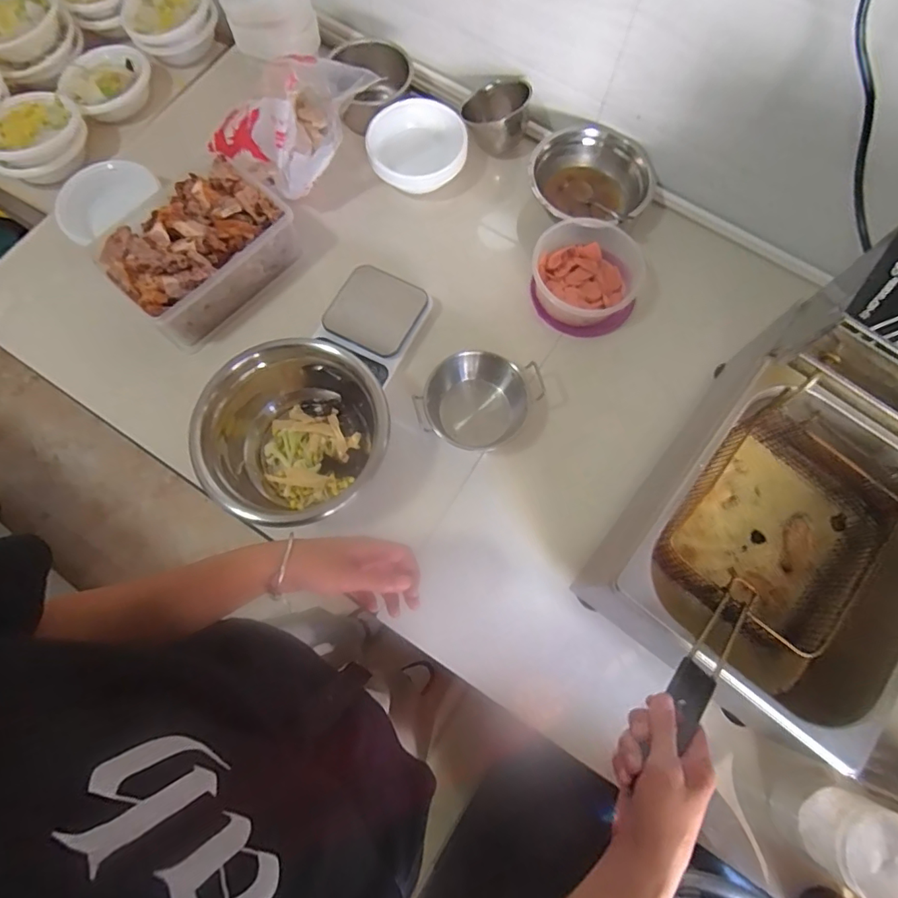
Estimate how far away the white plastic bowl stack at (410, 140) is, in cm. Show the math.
Opposite edges: (364, 145), (468, 145)
Physical span ≈ 16.9 cm
Apparent span = 468 - 364 = 104 px
Focal length ≈ 490 px
Distance from the camera = focal length * physical span / apparent span = 490 * 16.9 / 104 = 79.6 cm
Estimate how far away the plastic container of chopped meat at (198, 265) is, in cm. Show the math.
Opposite edges: (135, 303), (267, 191)
Physical span ≈ 25.6 cm
Apparent span = sqrt((267 - 135)^2 + (303 - 191)^2) = 173 px
Distance from the camera = focal length * physical span / apparent span = 490 * 25.6 / 173 = 72.5 cm
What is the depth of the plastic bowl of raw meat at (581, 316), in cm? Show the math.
Opposite edges: (532, 274), (644, 274)
Physical span ≈ 16.7 cm
Apparent span = 644 - 532 = 112 px
Distance from the camera = focal length * physical span / apparent span = 490 * 16.7 / 112 = 73.1 cm
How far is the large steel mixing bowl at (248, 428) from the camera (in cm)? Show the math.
Opposite edges: (189, 432), (390, 432)
Physical span ≈ 26.1 cm
Apparent span = 390 - 189 = 201 px
Distance from the camera = focal length * physical span / apparent span = 490 * 26.1 / 201 = 63.6 cm
